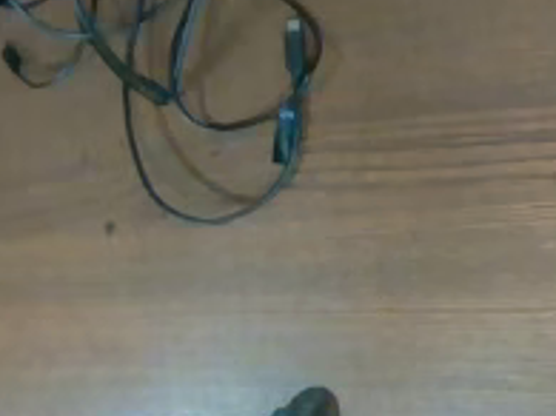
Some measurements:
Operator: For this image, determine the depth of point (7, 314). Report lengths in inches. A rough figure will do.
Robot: 29 in.
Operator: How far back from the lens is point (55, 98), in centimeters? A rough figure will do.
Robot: 69 cm.
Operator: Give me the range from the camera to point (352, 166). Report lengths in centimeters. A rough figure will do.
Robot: 54 cm.
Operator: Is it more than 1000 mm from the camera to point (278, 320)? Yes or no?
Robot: No.
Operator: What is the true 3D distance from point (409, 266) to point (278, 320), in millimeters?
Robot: 98 mm.
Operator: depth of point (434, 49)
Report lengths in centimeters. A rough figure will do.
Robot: 49 cm.
